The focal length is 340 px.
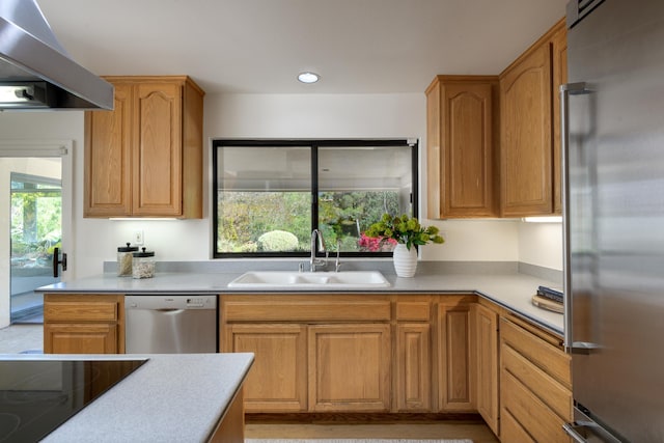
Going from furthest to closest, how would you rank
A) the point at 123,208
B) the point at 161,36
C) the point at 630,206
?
the point at 123,208
the point at 161,36
the point at 630,206

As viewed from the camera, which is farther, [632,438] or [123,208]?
[123,208]

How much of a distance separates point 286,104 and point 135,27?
45.5 inches

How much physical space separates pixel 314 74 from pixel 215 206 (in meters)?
1.32

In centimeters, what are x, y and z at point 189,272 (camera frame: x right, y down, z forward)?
(-113, 40, 269)

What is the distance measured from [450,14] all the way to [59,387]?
2107 mm

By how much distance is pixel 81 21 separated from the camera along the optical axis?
175cm

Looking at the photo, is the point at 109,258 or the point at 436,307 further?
the point at 109,258

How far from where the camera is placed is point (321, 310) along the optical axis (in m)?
2.12

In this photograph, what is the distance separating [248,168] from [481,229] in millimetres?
1978

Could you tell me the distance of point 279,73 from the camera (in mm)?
2354

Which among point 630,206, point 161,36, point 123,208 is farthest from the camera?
point 123,208

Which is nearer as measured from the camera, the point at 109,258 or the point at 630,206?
the point at 630,206

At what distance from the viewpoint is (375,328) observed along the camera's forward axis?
2.11m

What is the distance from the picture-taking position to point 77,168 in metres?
2.72

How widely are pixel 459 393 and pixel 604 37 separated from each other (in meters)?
1.98

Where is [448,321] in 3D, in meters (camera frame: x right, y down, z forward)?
(0.73, 0.62, 2.12)

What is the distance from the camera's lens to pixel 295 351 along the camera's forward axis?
6.92ft

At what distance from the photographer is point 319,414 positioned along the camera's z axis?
2.22 m

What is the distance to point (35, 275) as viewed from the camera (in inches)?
122

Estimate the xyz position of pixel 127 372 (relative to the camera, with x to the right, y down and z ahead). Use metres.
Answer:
(-0.54, 0.40, 0.90)

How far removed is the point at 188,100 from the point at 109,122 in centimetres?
56

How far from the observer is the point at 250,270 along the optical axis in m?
2.71
